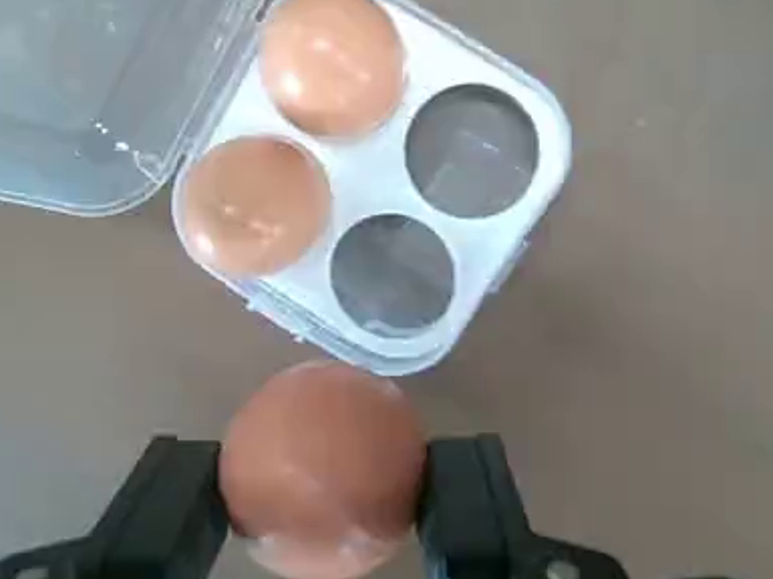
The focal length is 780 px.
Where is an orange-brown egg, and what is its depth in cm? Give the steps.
Position in the image: (256, 194)
Opposite edges: (180, 207), (329, 207)
Size in pixels = 329 - 180 = 149 px
Real size ≈ 4.4 cm
Distance from the camera = focal length · real size / size in pixels = 780 · 4.4 / 149 = 23.0 cm
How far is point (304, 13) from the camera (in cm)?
21.0
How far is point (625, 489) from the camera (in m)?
0.27
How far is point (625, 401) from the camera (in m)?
0.27
